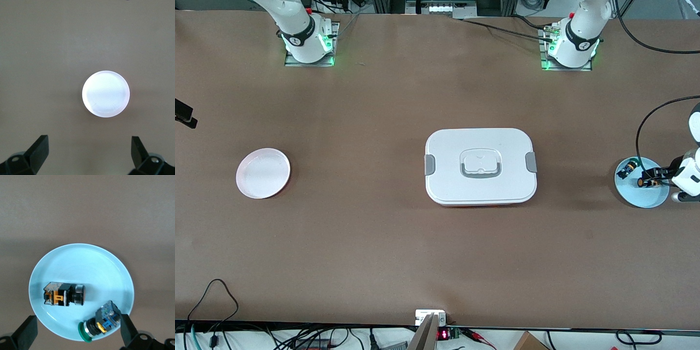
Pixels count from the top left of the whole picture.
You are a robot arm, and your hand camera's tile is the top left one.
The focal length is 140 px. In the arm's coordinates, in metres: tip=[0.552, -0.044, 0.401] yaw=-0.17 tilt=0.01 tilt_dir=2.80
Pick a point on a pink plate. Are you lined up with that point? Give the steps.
Pink plate: pixel (106, 93)
Where the gripper would land: (98, 91)
Offset right in the picture ≈ 0.033 m
Offset up in the picture ≈ -0.007 m
Picture right, in the arm's axes = (cos(yaw), sin(yaw)) = (cos(-0.17), sin(-0.17)) = (0.986, -0.169)
Picture up, in the arm's axes = (-sin(yaw), cos(yaw)) = (0.169, 0.986)
Move = offset right × picture right + offset up × picture up = 0.033 × (0.986, -0.169) + (-0.007) × (0.169, 0.986) = (0.031, -0.012) m
New position = tip + move = (0.552, -0.044) + (0.031, -0.012) = (0.583, -0.056) m
Length of the move = √(0.031² + (-0.012)²) = 0.033 m
Lined up (within 0.02 m)? 0.033 ≥ 0.02, so no
